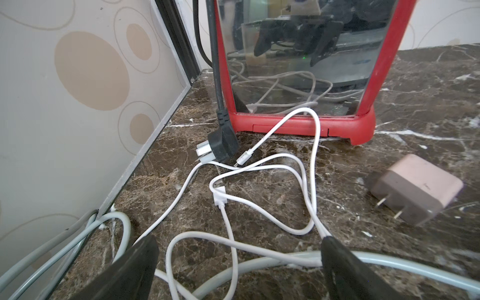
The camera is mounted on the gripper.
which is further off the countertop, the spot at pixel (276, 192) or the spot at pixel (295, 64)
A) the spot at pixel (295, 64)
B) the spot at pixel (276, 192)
A
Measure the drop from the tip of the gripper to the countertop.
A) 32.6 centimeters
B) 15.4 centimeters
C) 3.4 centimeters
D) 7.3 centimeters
D
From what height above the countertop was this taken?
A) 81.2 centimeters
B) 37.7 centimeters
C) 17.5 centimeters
C
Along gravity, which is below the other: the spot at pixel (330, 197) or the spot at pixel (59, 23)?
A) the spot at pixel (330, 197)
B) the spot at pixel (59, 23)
A
